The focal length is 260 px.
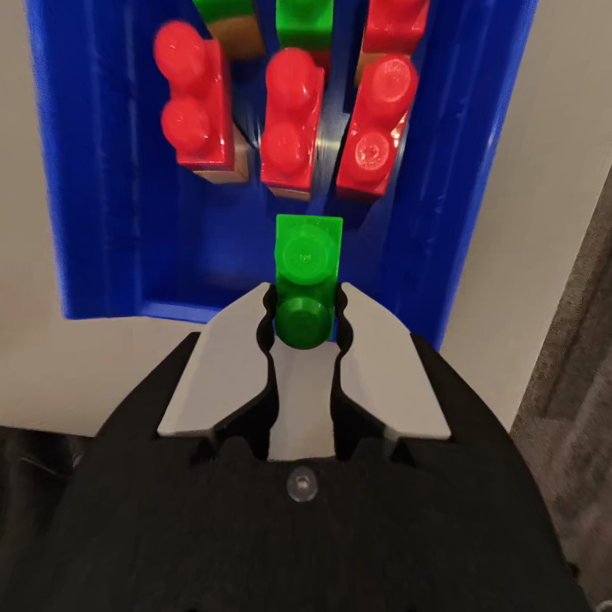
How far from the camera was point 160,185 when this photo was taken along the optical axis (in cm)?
19.5

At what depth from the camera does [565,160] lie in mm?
203

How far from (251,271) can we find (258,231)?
36mm

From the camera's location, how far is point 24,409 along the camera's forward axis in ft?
0.95

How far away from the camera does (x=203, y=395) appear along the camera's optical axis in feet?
0.23

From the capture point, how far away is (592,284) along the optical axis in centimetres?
91.0

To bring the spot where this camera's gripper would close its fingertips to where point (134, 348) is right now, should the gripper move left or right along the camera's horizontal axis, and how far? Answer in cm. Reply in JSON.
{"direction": "left", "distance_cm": 17.6}

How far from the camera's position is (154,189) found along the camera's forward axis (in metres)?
0.19

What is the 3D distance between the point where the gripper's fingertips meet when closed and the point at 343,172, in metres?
0.08

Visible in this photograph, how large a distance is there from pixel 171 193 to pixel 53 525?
22.0cm

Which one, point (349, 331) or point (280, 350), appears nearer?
point (349, 331)

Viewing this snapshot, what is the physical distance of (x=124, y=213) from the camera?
16.8cm

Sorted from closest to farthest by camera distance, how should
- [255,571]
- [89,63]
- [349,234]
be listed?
[255,571] → [89,63] → [349,234]

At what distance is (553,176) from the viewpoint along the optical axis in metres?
0.21

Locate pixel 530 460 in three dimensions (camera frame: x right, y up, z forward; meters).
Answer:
(0.975, -0.671, 1.113)

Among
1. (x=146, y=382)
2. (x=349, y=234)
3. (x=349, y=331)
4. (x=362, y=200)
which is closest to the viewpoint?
(x=146, y=382)

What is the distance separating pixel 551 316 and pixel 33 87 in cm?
48.4

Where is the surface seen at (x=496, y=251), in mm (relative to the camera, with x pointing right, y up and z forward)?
(165, 48, 223)

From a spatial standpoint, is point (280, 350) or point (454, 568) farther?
point (280, 350)

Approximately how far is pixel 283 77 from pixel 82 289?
162mm

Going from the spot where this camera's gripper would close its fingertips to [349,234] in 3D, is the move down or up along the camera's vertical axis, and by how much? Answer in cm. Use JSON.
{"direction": "up", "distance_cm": 5.2}

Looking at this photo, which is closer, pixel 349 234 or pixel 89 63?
pixel 89 63

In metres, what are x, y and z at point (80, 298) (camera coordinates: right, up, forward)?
(-0.132, 0.004, 0.150)

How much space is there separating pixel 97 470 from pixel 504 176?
0.958ft

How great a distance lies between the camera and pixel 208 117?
141 millimetres

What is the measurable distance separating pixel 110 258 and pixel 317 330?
145 millimetres

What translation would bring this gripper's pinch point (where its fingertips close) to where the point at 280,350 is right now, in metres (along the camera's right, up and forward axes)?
(-0.025, -0.054, 0.114)
